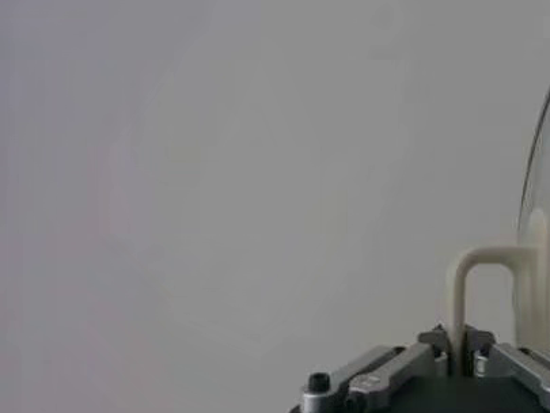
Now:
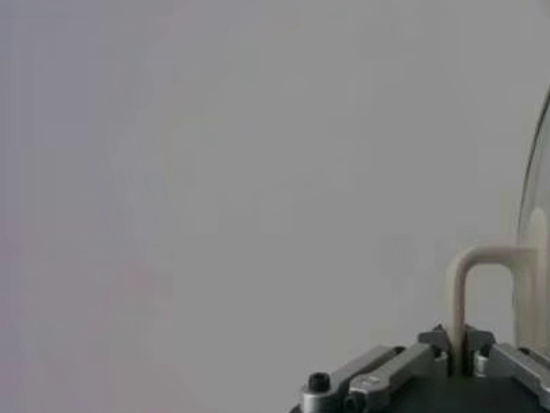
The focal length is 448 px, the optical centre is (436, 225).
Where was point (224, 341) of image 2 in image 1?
[291, 129]
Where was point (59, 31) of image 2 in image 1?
out of view
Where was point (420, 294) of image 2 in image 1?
[469, 92]
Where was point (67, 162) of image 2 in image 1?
out of view
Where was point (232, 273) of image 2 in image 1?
[299, 68]
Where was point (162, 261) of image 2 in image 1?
[236, 55]
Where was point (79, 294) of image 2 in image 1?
[165, 82]
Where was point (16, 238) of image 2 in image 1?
[111, 30]
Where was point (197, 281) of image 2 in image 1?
[267, 75]
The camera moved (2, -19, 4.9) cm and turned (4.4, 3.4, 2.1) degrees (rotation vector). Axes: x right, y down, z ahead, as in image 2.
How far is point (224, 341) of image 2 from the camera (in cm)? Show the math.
In image 1: (291, 129)
Lens distortion: small
Corrected for the turn = (291, 129) rotated by (-4.4, -3.4, -2.1) degrees = (260, 169)
Shift in y = 169 − 341 = -172 px
Pixels from centre = 169 − 225 = -56 px
Depth = (focal length × move down − pixels from centre × move ahead) / shift = (448 × (-19) − (-56) × 4.9) / (-172) = (-8512 − (-274.4)) / (-172) = -8237.6 / (-172) = 47.9 cm
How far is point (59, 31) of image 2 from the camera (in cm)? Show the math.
In image 1: out of view, so can't triangulate
Depth by eye ≈ 48.9 cm
